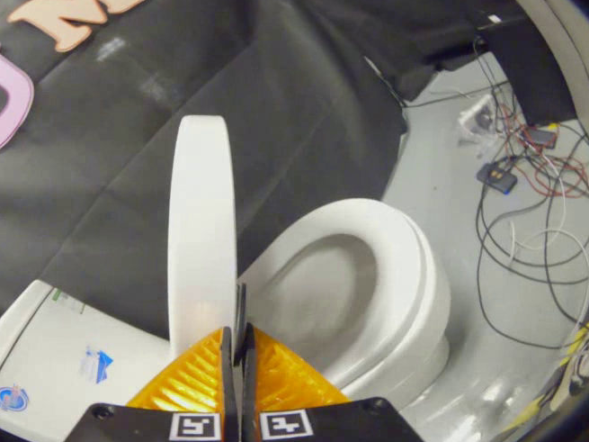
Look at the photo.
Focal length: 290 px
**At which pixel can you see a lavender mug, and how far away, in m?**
no lavender mug visible

**Find a pale floor. Give the pixel, then the depth in m.**
[445, 188], 0.752m

**Locate a black cloth wall with one point.**
[193, 53]

